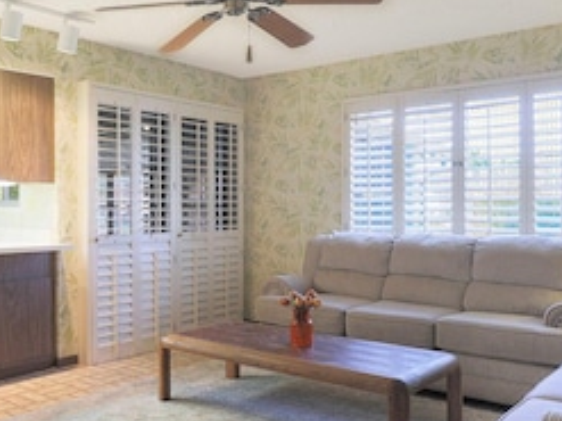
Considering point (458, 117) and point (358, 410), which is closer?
point (358, 410)

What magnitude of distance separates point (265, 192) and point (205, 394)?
267 cm

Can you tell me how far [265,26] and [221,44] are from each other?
1.83 m

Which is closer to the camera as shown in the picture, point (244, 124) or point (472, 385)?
point (472, 385)

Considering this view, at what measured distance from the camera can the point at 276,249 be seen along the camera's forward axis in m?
6.21

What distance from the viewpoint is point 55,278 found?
4.49 metres

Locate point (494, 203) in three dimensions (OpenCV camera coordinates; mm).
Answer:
(1503, -50, 5158)

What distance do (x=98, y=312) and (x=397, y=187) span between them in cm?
261

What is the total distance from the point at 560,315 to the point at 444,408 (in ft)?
2.80

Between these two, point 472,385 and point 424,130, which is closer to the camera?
point 472,385

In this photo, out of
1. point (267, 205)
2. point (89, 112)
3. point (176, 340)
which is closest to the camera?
point (176, 340)

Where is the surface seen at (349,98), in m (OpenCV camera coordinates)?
(0.53, -0.96, 5.76)

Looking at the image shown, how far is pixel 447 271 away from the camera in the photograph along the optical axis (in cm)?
494

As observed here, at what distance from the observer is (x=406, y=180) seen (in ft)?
18.1

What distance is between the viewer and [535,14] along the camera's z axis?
186 inches

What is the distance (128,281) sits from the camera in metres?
5.01

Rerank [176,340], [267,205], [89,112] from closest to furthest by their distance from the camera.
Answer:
1. [176,340]
2. [89,112]
3. [267,205]

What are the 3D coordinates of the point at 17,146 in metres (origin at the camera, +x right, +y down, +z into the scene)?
(-1.90, -0.46, 4.33)

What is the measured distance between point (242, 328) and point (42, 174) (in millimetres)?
1867

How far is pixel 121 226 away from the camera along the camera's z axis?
495 centimetres

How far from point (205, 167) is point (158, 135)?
66 cm

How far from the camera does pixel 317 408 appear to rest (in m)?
3.85

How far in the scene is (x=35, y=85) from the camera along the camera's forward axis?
14.7 ft
